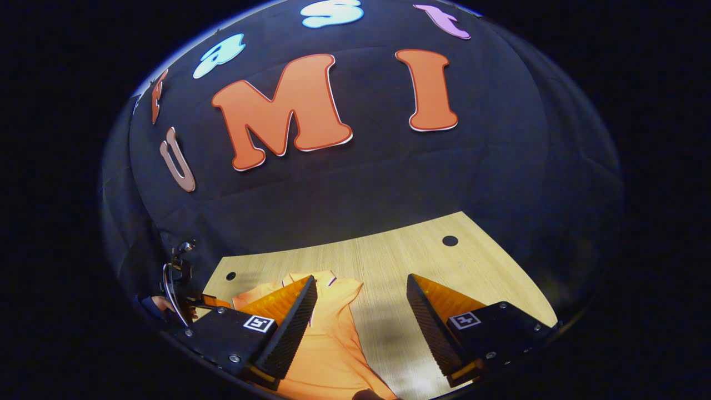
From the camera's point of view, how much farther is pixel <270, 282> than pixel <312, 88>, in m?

0.136 metres

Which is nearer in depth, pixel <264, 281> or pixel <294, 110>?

pixel <294, 110>

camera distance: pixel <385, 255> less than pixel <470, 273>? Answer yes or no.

no

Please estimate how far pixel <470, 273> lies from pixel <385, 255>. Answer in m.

0.266 metres

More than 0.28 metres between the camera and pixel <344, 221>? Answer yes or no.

yes

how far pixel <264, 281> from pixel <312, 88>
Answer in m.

0.653 metres

